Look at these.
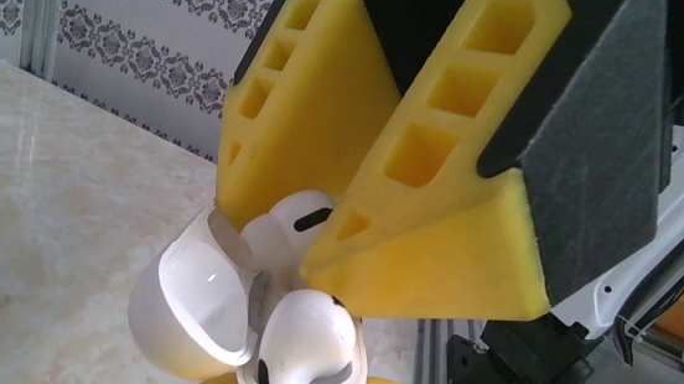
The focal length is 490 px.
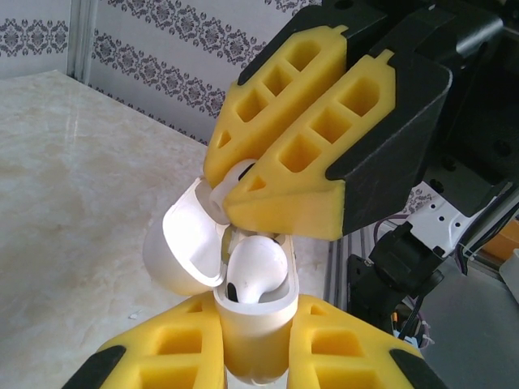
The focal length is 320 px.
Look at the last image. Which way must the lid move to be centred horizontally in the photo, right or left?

right

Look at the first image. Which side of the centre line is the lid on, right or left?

left

